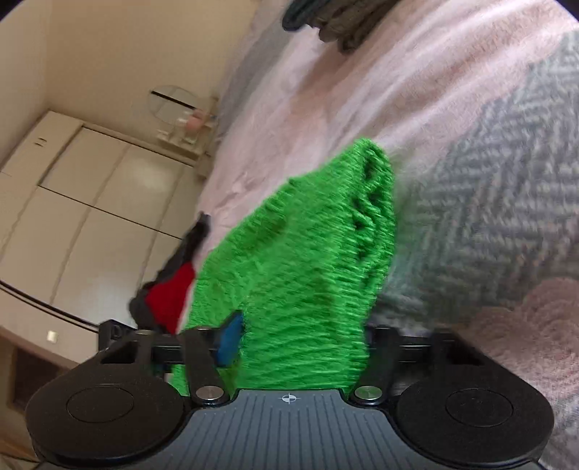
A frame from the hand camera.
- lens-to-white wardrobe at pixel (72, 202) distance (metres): 1.619
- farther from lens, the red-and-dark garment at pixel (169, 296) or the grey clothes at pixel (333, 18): red-and-dark garment
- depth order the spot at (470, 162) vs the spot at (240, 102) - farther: spot at (240, 102)
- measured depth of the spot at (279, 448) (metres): 0.041
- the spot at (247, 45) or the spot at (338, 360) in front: spot at (338, 360)
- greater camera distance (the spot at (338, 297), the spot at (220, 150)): spot at (220, 150)
